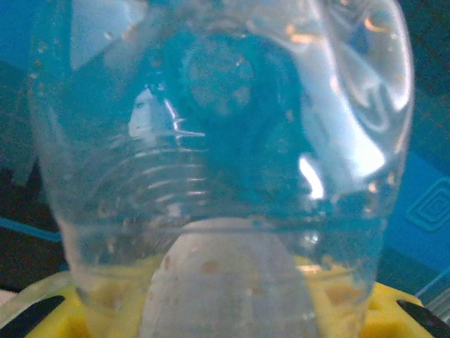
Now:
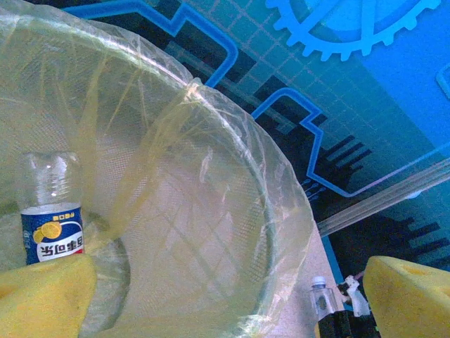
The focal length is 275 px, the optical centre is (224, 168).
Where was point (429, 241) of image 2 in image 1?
out of view
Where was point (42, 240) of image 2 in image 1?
out of view
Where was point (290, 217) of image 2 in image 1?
out of view
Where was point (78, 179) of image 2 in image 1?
out of view
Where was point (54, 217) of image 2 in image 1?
out of view
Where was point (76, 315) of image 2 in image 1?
on the gripper
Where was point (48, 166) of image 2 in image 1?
out of view
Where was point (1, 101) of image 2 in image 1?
out of view
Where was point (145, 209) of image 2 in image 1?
out of view
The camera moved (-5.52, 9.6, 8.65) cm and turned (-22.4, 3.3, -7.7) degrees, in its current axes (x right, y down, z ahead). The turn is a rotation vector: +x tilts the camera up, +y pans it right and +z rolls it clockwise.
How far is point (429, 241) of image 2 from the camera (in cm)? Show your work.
In image 1: out of view, so can't triangulate
Depth ≈ 71.5 cm
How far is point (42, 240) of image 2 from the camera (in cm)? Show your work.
In image 1: out of view, so can't triangulate
Depth ≈ 27.2 cm
